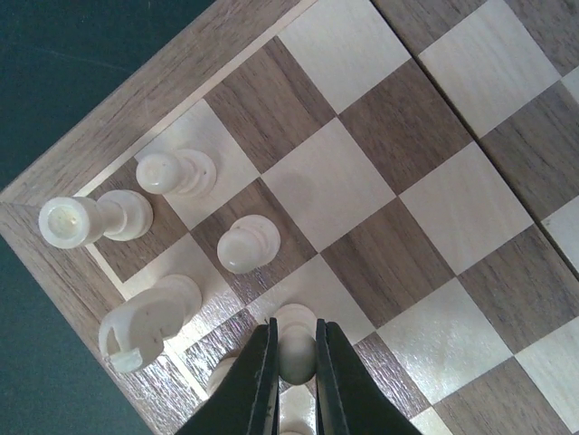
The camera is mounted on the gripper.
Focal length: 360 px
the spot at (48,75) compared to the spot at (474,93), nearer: spot at (474,93)
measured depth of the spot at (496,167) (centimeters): 10.3
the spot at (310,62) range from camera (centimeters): 10.5
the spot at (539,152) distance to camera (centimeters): 10.1
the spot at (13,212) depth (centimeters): 11.8
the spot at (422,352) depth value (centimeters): 11.0
